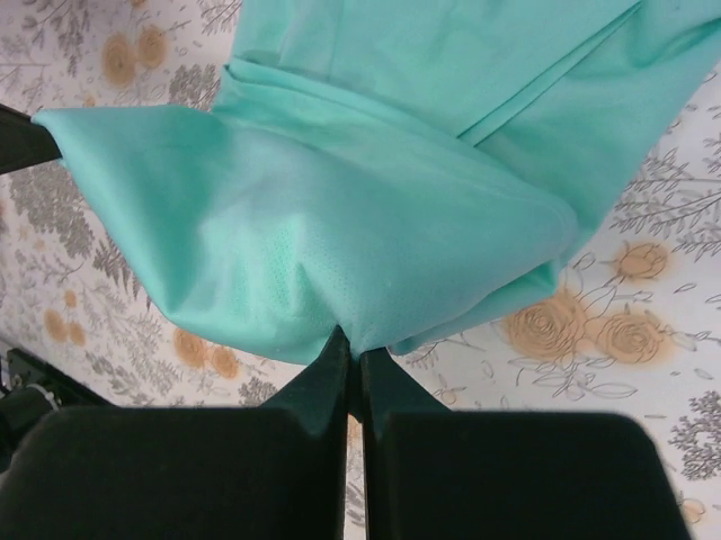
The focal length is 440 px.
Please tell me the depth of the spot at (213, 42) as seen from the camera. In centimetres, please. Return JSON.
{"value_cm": 29.9}
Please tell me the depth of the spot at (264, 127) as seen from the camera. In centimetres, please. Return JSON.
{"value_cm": 25.1}
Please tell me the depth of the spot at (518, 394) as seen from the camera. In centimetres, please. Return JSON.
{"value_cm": 25.6}
